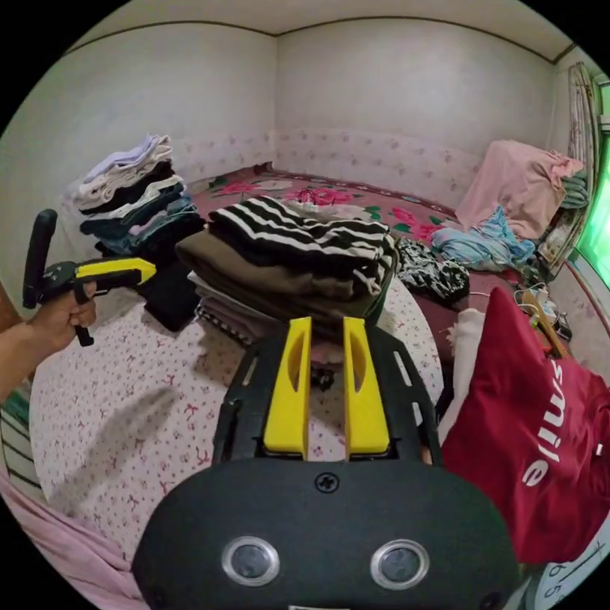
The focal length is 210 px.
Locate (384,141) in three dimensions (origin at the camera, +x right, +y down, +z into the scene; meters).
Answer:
(0.677, -1.502, 1.496)

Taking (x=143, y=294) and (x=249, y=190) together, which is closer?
(x=143, y=294)

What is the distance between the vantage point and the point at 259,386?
0.249ft

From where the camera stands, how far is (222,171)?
190.4 centimetres

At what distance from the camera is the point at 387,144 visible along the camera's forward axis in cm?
149.8

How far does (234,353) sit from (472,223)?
5.248 feet

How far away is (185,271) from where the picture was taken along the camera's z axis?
50.3 centimetres

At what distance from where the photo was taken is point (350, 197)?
4.887 feet

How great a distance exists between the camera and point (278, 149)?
6.808ft

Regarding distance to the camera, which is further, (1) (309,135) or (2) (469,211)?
(1) (309,135)

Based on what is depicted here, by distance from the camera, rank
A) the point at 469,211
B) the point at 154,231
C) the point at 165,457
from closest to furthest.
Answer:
the point at 165,457
the point at 154,231
the point at 469,211

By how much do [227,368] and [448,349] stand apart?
1.707ft

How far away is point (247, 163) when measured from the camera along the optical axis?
80.10 inches

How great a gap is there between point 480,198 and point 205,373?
5.936 feet

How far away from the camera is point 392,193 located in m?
1.666

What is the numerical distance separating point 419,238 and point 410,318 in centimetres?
73.9

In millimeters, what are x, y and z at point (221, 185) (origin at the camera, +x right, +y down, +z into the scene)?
(-886, -1247, 1931)

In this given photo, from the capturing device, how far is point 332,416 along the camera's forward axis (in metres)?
0.312

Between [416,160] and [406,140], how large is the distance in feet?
0.680

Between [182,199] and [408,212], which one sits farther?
[408,212]

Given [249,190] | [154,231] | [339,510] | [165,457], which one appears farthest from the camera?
[249,190]

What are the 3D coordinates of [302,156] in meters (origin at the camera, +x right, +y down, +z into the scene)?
(-0.061, -1.623, 1.992)

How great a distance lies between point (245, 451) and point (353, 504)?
0.036 metres
